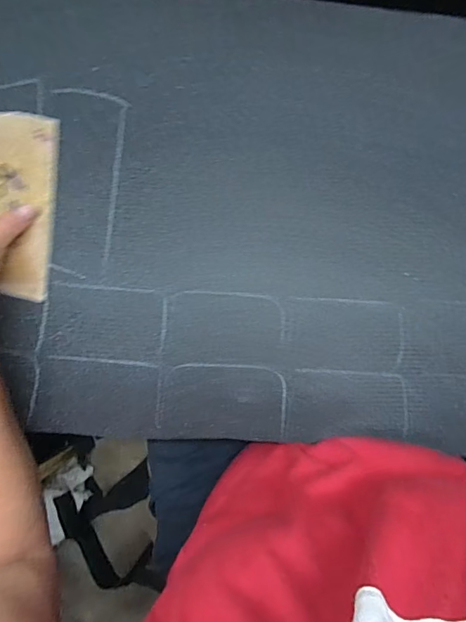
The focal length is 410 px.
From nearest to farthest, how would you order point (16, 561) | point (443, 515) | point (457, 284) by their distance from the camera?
point (443, 515) → point (16, 561) → point (457, 284)

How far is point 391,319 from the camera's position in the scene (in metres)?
0.36

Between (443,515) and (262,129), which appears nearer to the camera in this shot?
(443,515)

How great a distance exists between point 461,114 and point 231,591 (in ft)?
1.39

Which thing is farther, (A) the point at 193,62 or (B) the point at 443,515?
(A) the point at 193,62

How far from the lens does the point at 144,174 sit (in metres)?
0.39

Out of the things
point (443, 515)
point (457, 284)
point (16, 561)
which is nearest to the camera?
point (443, 515)

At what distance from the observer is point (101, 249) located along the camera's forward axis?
0.39 metres

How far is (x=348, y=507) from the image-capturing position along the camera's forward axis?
0.27m

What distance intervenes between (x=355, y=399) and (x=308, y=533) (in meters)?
0.14

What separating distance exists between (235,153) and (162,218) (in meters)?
0.09

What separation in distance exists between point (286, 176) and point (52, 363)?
270 millimetres

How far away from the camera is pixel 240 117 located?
38.4 centimetres

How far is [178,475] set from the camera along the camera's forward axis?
44.6 cm

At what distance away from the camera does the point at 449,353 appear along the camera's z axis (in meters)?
0.36

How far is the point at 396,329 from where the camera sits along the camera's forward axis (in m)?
0.36

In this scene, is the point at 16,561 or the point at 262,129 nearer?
the point at 16,561

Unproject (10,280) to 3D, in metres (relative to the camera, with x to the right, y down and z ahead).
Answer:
(-0.195, -0.028, 0.386)

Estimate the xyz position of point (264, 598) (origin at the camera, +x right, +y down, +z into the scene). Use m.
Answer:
(0.017, 0.151, 0.220)

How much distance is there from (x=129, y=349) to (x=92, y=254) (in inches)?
3.68

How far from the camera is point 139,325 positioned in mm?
383

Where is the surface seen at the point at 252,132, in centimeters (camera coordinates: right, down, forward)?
(2.0, -16.8, 38.3)

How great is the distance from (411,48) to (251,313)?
0.964 ft
